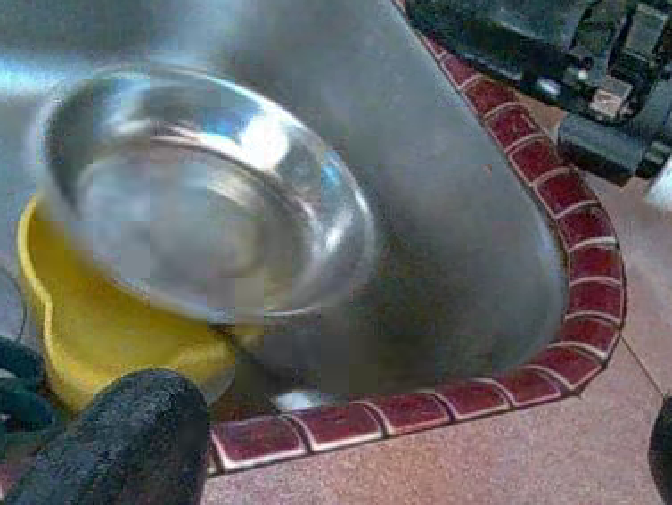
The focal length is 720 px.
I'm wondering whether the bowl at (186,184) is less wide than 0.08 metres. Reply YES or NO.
NO

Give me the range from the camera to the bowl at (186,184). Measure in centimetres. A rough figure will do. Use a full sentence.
The distance from the camera to the bowl at (186,184) is 31 centimetres.

